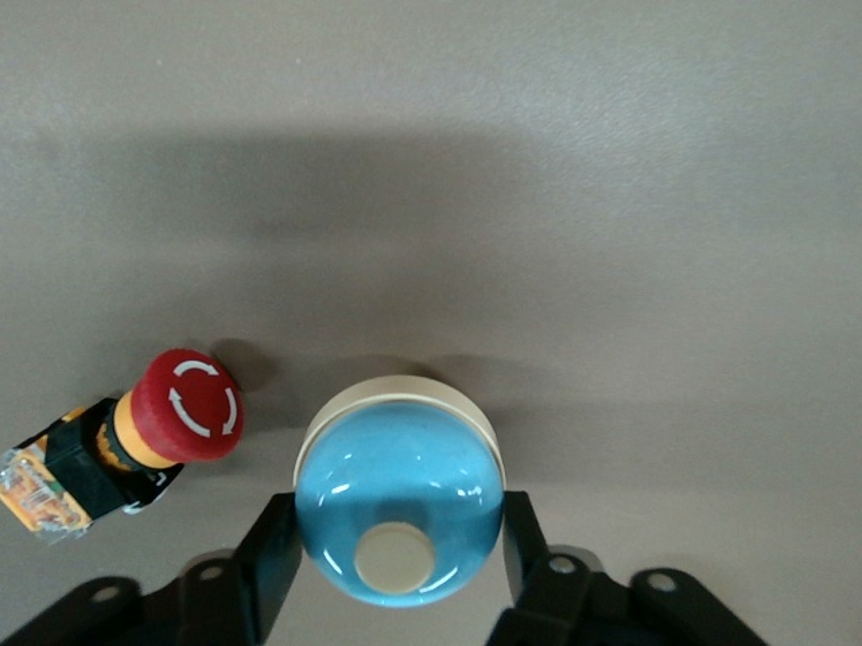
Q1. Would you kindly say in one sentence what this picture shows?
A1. The picture shows a blue and cream bell-like object between two black gripper fingers, with a red push button lying nearby on a grey surface.

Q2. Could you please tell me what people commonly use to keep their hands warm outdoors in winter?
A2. Gloves or mittens

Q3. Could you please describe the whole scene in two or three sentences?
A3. A rounded blue object with a cream rim and a cream button, which looks like a desk bell, sits between two black gripper fingers. To its left lies a red push button with white curved arrows, a yellow collar and a black body, resembling an emergency stop switch. Both are on a plain grey surface with soft shadows.

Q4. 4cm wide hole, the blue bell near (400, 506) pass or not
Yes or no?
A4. No

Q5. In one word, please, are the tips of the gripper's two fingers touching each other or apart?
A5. Apart

